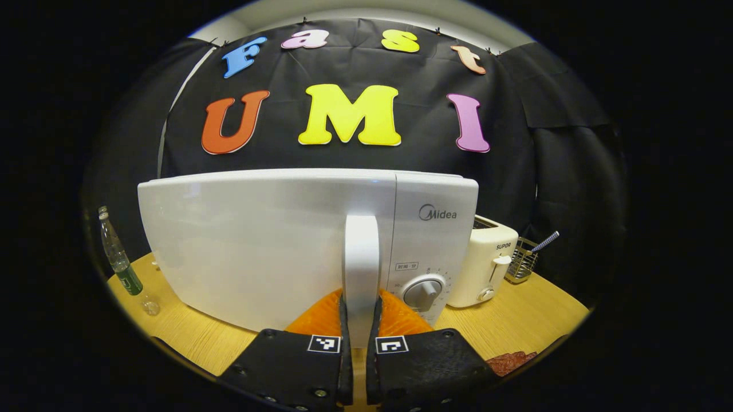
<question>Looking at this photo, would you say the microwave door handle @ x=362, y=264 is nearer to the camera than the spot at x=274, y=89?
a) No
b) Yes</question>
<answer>b)</answer>
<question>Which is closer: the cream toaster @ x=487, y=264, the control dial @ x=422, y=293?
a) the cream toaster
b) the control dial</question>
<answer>b)</answer>
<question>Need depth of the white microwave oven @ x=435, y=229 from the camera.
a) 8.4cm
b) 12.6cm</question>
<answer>b)</answer>
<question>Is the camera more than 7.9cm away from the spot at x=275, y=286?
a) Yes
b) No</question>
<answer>a)</answer>
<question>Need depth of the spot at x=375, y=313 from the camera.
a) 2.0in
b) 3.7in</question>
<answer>b)</answer>
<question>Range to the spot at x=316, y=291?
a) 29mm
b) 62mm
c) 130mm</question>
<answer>c)</answer>
